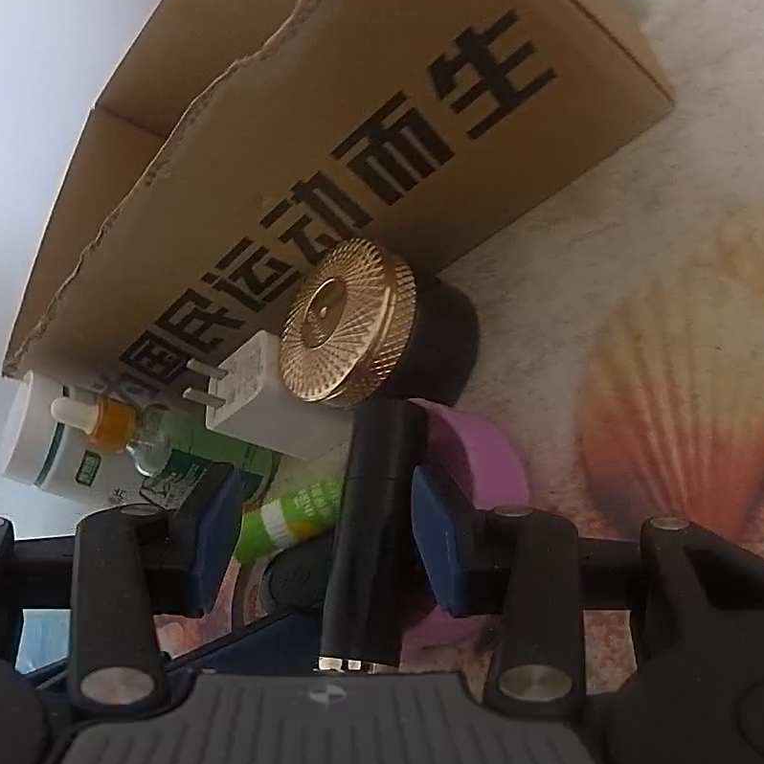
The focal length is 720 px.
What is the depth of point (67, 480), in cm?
28.9
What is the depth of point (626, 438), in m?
0.169
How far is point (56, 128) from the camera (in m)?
1.119
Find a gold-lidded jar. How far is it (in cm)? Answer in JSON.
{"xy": [357, 305], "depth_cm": 21.4}
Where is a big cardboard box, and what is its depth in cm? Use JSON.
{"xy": [399, 46], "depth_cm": 17.5}
